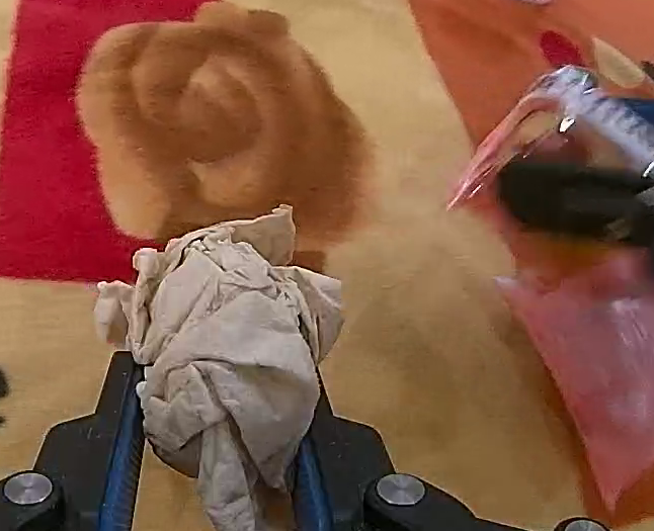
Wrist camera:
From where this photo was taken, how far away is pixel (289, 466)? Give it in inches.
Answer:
Roughly 3.7 in
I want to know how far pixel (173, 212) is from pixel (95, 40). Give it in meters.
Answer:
Roughly 0.083 m
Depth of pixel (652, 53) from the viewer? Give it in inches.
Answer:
Roughly 13.3 in
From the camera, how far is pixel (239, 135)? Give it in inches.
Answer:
Roughly 8.4 in
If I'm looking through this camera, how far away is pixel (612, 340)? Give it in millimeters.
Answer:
Roughly 161 mm
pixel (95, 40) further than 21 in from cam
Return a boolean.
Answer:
False
